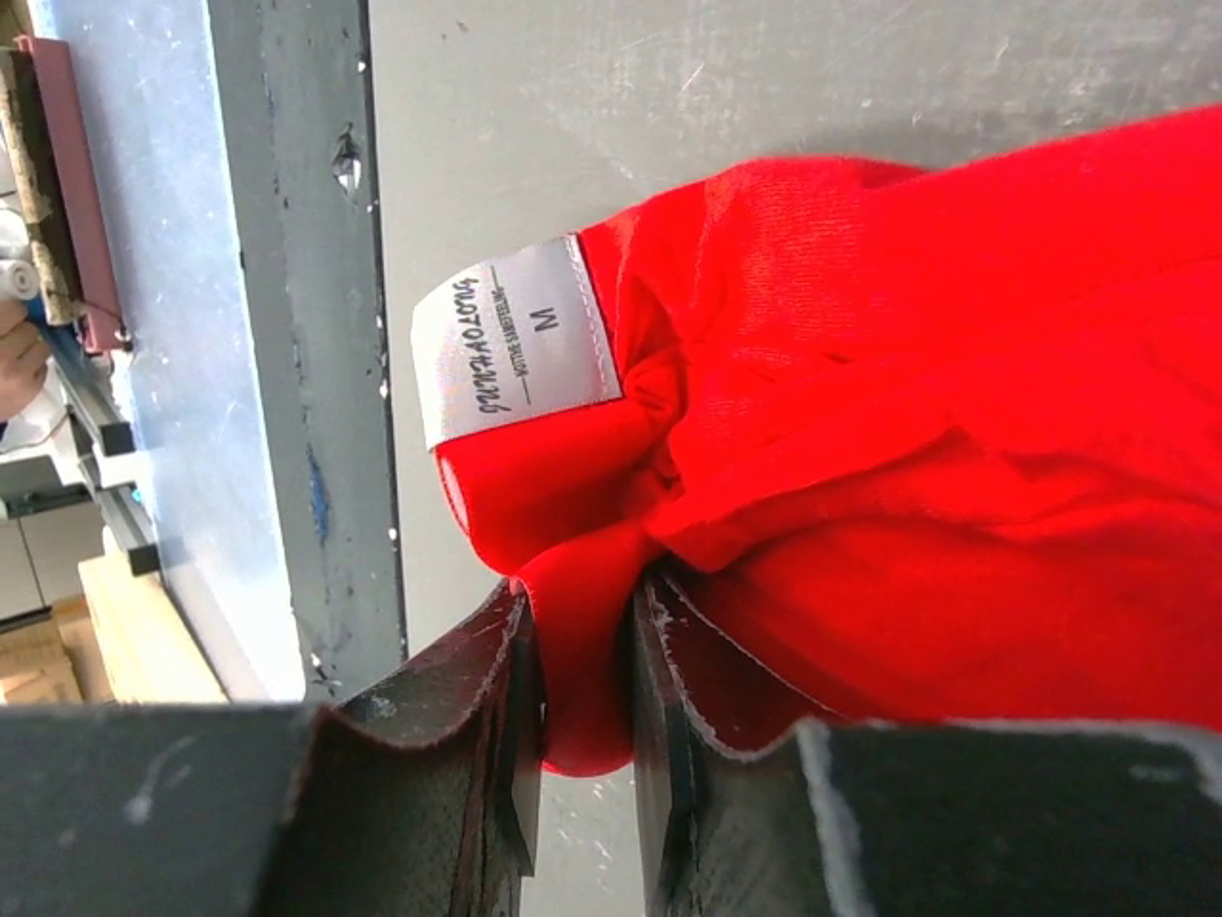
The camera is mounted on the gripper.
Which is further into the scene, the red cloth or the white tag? the white tag
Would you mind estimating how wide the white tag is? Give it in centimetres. 3.5 cm
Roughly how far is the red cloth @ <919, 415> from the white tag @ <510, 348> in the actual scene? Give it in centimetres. 6.9 cm
